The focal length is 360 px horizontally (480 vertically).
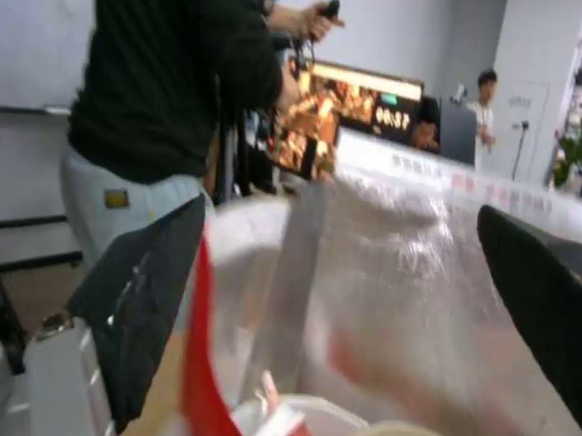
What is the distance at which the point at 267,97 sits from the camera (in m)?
0.900

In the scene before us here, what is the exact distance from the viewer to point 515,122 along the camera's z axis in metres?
4.535

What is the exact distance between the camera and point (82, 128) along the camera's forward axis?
825 mm

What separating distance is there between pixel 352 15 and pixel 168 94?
137.09 inches

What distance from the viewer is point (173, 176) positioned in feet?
2.800

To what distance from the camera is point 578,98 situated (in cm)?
444.7

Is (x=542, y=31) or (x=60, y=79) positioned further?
(x=542, y=31)

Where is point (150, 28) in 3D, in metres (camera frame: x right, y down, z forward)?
(-0.291, -0.296, 0.756)

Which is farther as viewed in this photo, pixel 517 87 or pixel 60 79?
pixel 517 87

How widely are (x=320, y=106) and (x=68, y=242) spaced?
75.91 inches

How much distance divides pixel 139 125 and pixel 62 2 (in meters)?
1.849

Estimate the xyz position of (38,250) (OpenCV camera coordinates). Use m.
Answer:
(-1.626, 0.160, 2.379)

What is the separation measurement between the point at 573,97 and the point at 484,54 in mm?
1209

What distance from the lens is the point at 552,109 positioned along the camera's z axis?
4325 mm

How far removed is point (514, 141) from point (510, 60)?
0.817m

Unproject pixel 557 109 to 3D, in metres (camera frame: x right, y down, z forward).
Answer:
(3.380, -1.033, 4.297)

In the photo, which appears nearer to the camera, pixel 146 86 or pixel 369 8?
pixel 146 86

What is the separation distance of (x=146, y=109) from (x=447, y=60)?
5.396 metres

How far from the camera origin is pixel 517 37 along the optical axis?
4499 millimetres

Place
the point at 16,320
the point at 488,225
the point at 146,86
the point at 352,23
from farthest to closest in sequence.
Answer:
the point at 352,23, the point at 16,320, the point at 146,86, the point at 488,225

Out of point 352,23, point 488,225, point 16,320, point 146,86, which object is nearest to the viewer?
point 488,225

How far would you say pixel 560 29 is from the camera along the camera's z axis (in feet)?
13.944

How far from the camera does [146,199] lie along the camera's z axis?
82.2 centimetres
